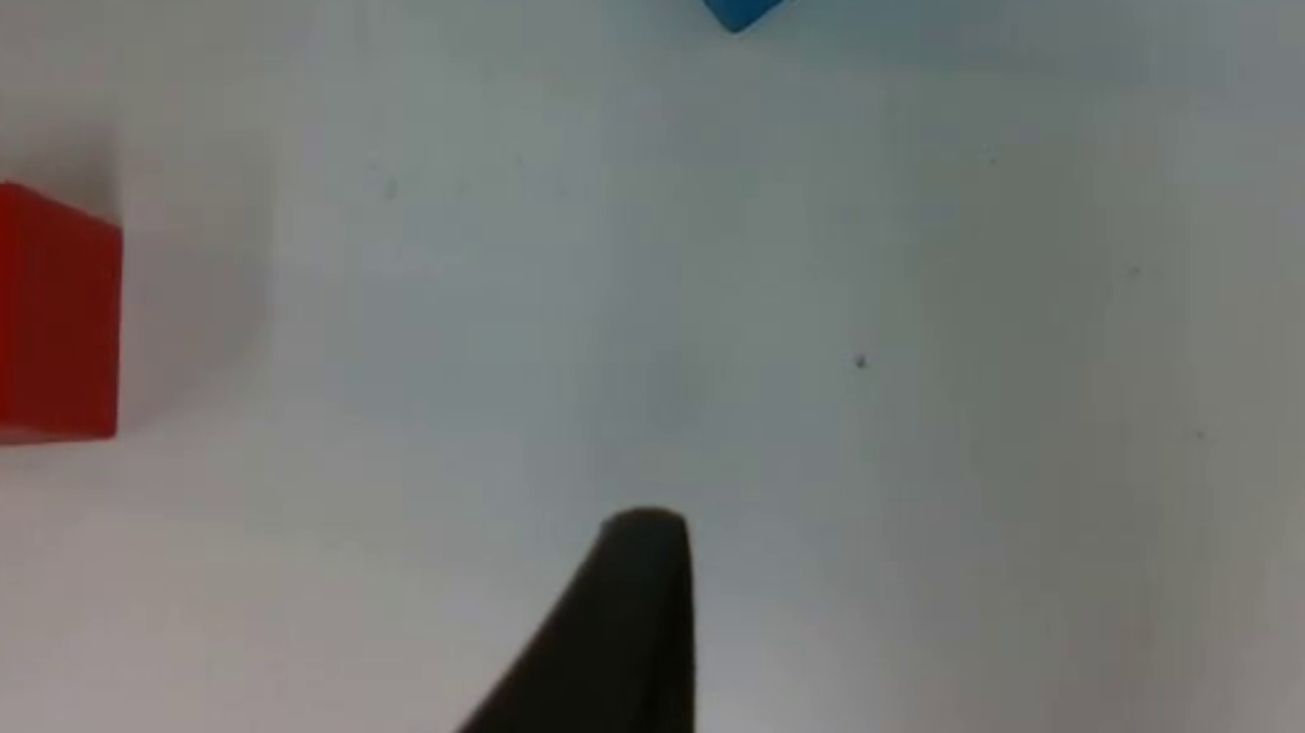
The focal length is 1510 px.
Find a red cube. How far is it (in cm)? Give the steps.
Pixel: (41, 262)
Opposite edges: (43, 197), (43, 441)
Size in pixels = 441 - 197 = 244 px
True size ≈ 4.9 cm
Distance from the camera = focal length * true size / size in pixels = 1510 * 4.9 / 244 = 30.3 cm
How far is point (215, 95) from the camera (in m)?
0.352
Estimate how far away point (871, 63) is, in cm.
34.9
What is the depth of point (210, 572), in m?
0.327
